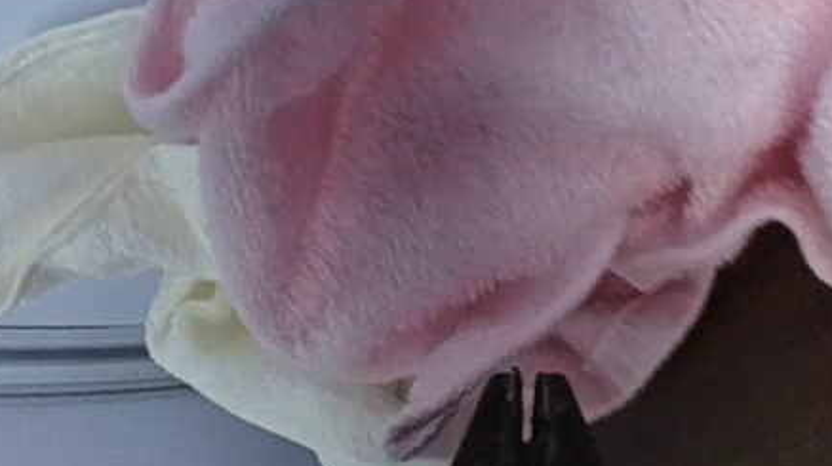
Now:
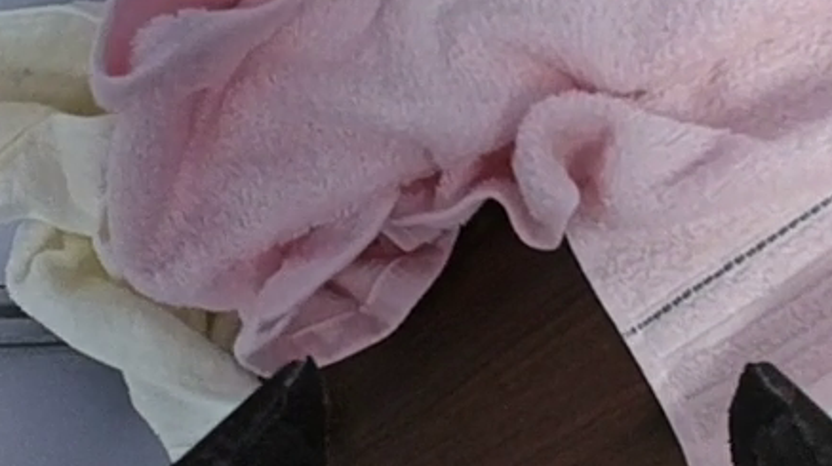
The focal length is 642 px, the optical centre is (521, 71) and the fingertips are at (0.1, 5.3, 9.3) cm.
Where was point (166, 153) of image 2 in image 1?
[268, 192]
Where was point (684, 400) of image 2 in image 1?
out of view
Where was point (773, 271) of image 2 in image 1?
out of view
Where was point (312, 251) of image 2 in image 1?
[500, 313]
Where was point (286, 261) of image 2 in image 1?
[464, 327]
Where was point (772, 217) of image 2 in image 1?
out of view
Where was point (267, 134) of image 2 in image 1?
[424, 147]
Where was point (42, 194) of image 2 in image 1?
[155, 245]
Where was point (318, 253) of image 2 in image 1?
[509, 315]
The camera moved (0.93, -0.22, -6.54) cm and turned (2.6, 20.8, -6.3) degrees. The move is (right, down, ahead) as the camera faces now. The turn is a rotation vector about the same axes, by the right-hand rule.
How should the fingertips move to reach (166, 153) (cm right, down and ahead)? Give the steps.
In image 1: (268, 192)
Lens distortion: too large to triangulate
Depth by eye ≈ 16.3 cm
Right of the camera ≈ -10.1 cm
Down from the camera ≈ 2.3 cm
Offset = (right, down, depth) − fingertips = (-10.1, 2.3, 16.3) − (0.1, 5.3, 9.3) = (-10.2, -3.0, 7.0) cm
Would closing now pinch that exact spot? no
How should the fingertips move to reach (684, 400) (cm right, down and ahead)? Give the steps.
In image 1: out of view, so can't triangulate
Depth by eye ≈ 16.3 cm
Right of the camera ≈ 4.6 cm
Down from the camera ≈ 9.4 cm
Offset = (right, down, depth) − fingertips = (4.6, 9.4, 16.3) − (0.1, 5.3, 9.3) = (4.5, 4.1, 7.0) cm
Would closing now pinch that exact spot? no
